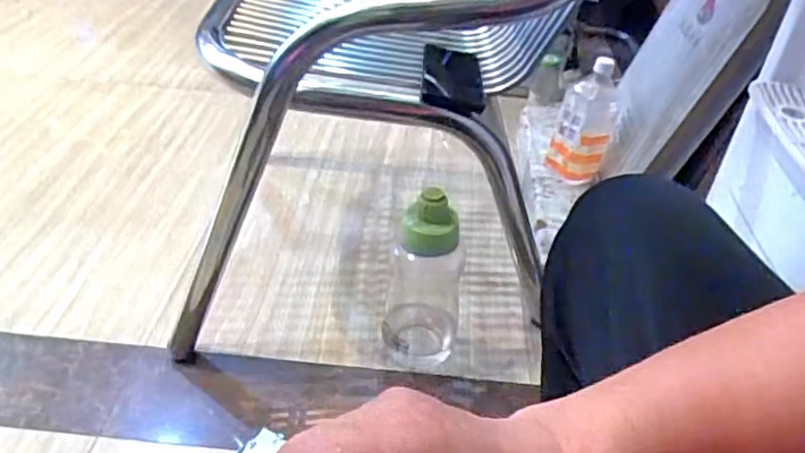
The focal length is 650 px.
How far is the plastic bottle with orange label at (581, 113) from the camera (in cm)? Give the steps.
Edges: (607, 56), (567, 182)
Actual size ≈ 23.3 cm
Size in pixels = √((607 − 567)² + (182 − 56)²) = 132 px
Depth = focal length × actual size ÷ size in pixels = 650 × 23.3 ÷ 132 = 114.7 cm
